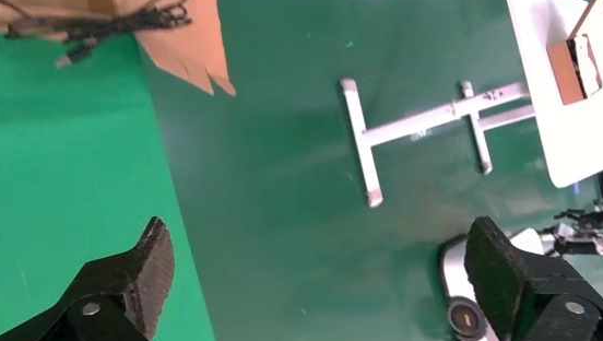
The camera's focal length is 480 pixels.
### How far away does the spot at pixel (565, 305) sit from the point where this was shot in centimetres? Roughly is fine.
10

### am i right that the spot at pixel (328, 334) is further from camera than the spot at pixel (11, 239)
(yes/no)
yes

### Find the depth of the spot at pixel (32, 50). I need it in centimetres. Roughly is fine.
42

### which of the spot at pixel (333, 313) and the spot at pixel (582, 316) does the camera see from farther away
spot at pixel (333, 313)

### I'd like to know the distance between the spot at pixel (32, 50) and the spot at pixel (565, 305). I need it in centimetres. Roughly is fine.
45

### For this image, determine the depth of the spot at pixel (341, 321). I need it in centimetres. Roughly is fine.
119

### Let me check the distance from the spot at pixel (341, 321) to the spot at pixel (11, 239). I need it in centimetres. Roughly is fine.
94

